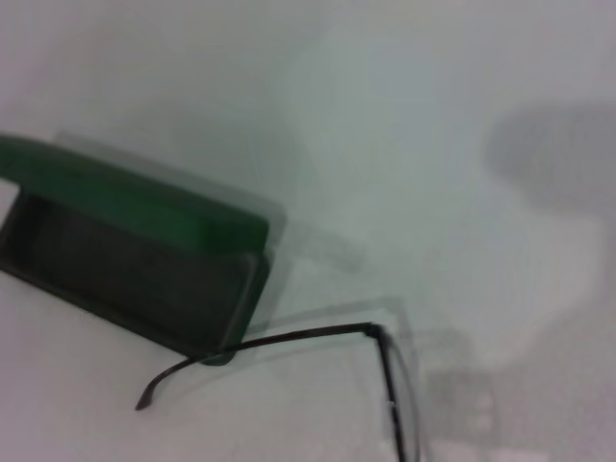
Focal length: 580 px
Measured from the camera, the farther of point x=269, y=71 and point x=403, y=343 is point x=269, y=71.
Relative to the camera, point x=519, y=157 sits at a depth of 30.6 centimeters.
The distance from the camera to point x=404, y=298 is 30.4 centimeters.
A straight line from point x=510, y=228 to point x=404, y=298 would be 6.5 centimeters long.
